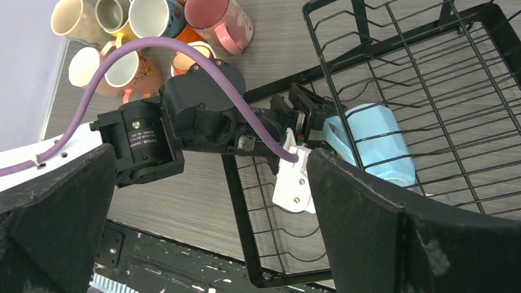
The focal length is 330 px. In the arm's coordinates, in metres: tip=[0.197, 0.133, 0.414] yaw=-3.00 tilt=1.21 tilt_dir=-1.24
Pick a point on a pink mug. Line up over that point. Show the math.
Pink mug: pixel (217, 18)
Going straight down, the gripper lands at: (331, 195)
Offset right in the image ≈ -0.132 m
Offset up in the image ≈ 0.273 m
Image right, in the arm's axes = (cos(yaw), sin(yaw)) = (cos(-3.00), sin(-3.00)) = (-0.990, -0.141)
Image up, in the arm's axes = (-sin(yaw), cos(yaw)) = (0.141, -0.990)
Move = offset right · image right + offset up · image up = -0.132 · (-0.990, -0.141) + 0.273 · (0.141, -0.990) = (0.169, -0.252) m
New position = tip + move = (0.197, 0.133) + (0.169, -0.252) = (0.366, -0.119) m
Length of the move = √(0.169² + (-0.252)²) = 0.303 m
Lined up before moving (within 0.02 m)? 0.303 ≥ 0.02, so no
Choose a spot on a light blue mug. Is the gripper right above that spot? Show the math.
Light blue mug: pixel (371, 122)
Going straight down, the gripper lands at: (331, 195)
Offset right in the image ≈ 0.069 m
Offset up in the image ≈ 0.084 m
Image right, in the arm's axes = (cos(yaw), sin(yaw)) = (cos(-3.00), sin(-3.00)) = (-0.990, -0.141)
Image up, in the arm's axes = (-sin(yaw), cos(yaw)) = (0.141, -0.990)
Move = offset right · image right + offset up · image up = 0.069 · (-0.990, -0.141) + 0.084 · (0.141, -0.990) = (-0.056, -0.093) m
New position = tip + move = (0.197, 0.133) + (-0.056, -0.093) = (0.141, 0.040) m
Length of the move = √((-0.056)² + (-0.093)²) = 0.109 m
Lined up (within 0.02 m)? 0.109 ≥ 0.02, so no
